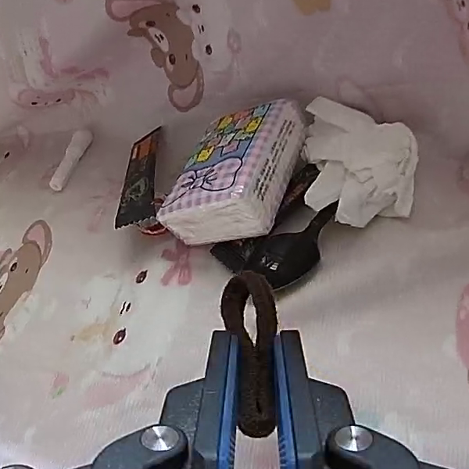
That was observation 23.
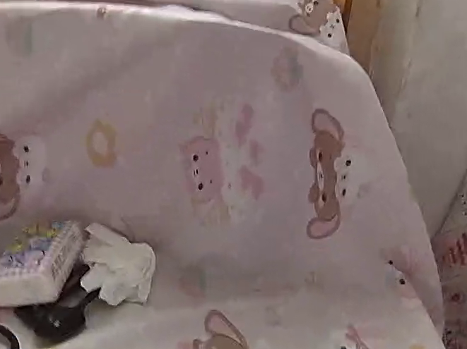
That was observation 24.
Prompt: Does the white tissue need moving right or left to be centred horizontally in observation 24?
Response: right

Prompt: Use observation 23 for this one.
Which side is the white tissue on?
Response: right

